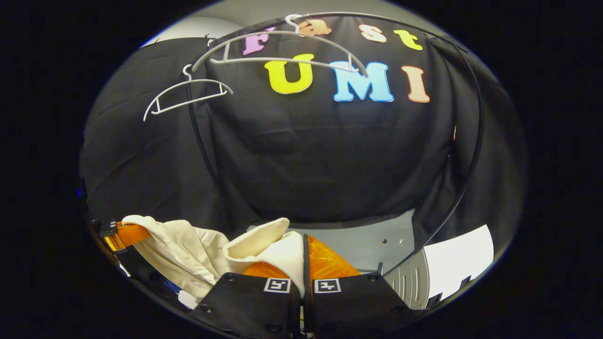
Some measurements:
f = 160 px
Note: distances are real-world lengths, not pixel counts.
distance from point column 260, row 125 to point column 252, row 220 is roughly 94 centimetres
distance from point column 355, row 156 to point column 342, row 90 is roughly 46 centimetres
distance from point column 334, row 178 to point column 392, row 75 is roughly 88 centimetres
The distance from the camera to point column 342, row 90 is 70 centimetres.
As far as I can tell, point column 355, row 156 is 90 centimetres from the camera.
